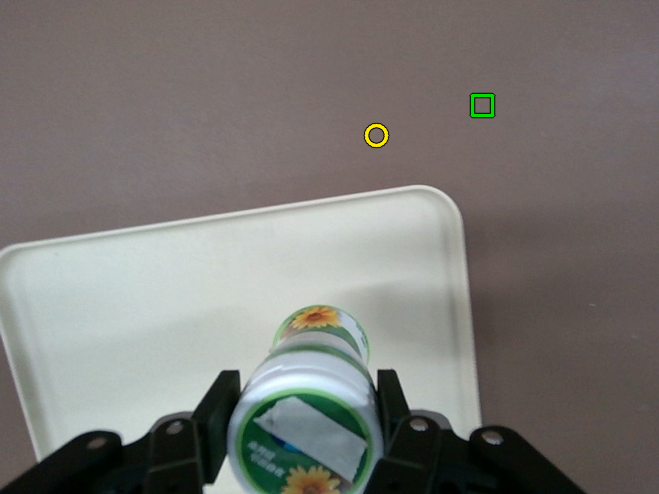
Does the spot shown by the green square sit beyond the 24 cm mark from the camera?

Yes.

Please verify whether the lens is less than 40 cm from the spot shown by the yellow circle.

Yes.

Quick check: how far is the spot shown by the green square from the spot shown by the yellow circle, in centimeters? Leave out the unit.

8

